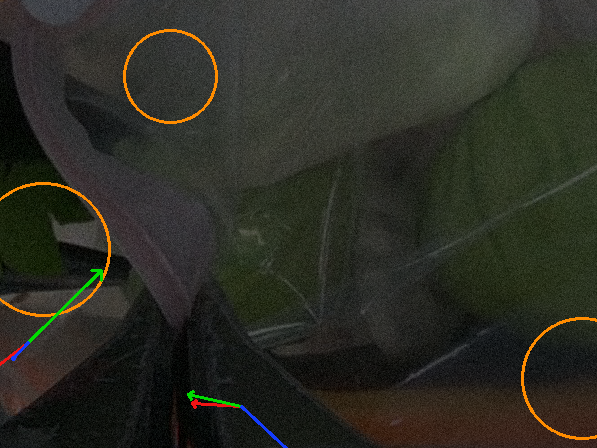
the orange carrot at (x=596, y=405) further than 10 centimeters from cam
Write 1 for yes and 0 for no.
1
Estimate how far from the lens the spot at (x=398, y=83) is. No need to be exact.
Roughly 20 centimeters from the viewpoint.
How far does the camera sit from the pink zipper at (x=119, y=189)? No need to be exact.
13 centimeters or so.
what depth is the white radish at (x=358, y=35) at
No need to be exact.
Maybe 20 centimeters.
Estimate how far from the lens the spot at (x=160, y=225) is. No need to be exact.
13 centimeters.
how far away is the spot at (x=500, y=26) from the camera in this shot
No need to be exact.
Depth: 21 centimeters.
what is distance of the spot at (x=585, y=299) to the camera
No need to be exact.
21 centimeters or so.
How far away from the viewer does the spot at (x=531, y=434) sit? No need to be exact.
Somewhere near 21 centimeters.
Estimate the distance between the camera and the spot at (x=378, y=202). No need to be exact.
About 24 centimeters.
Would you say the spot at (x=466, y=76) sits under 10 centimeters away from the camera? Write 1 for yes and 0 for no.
0
